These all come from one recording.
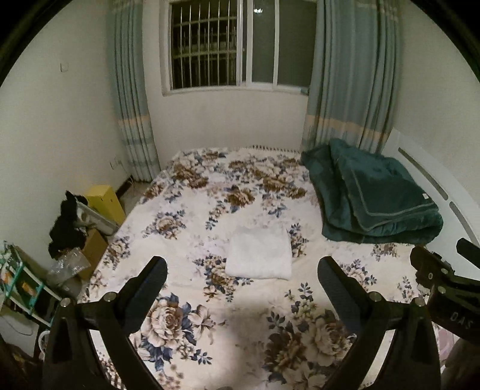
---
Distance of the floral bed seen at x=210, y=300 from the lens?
Roughly 58.9 cm.

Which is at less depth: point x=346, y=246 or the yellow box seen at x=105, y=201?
Point x=346, y=246.

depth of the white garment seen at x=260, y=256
Roughly 72.0 cm.

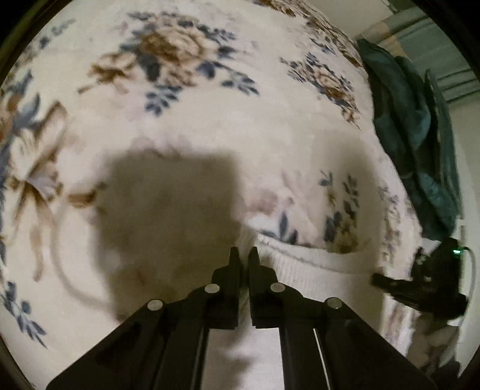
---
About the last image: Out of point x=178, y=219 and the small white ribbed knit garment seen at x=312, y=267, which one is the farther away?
The small white ribbed knit garment seen at x=312, y=267.

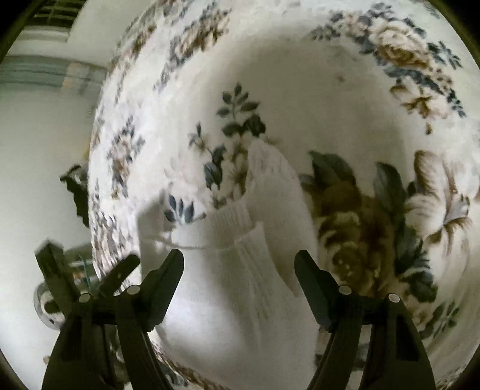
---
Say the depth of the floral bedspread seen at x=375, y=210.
Roughly 14.0 cm.

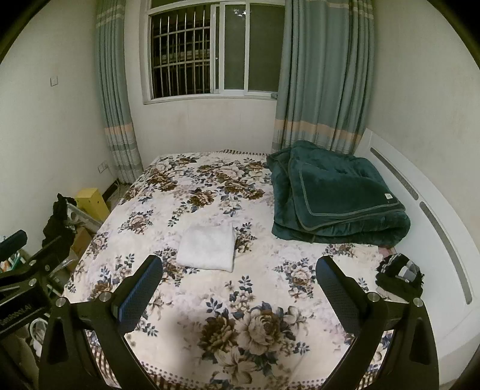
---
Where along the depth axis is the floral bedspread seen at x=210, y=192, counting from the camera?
Roughly 118.0 cm.

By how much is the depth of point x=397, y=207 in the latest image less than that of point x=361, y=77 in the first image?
29.9 cm.

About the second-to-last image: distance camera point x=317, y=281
Roughly 8.3 cm.

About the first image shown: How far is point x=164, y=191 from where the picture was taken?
Roughly 106.5 cm.

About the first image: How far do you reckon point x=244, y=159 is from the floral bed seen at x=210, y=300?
Roughly 98.6 cm.

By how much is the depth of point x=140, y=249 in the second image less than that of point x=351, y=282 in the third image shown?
3.5 cm.

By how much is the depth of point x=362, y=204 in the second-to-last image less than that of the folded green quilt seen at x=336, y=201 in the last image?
65.7 cm.

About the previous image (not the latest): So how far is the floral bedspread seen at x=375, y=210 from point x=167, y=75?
Roughly 42.4 cm.

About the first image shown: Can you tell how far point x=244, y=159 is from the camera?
Roughly 130.6 cm.

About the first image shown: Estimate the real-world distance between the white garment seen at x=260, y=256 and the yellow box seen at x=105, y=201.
Roughly 133.7 cm.

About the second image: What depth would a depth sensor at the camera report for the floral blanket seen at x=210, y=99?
Roughly 15.8 cm.

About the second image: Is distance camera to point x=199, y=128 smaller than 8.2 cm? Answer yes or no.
No.

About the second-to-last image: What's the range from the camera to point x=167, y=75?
Roughly 29.8 cm.

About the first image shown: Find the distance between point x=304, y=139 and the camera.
Roughly 152.8 cm.

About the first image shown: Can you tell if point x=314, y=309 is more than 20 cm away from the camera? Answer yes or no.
Yes.

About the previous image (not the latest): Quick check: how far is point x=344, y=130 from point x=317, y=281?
Roughly 14.8 cm.

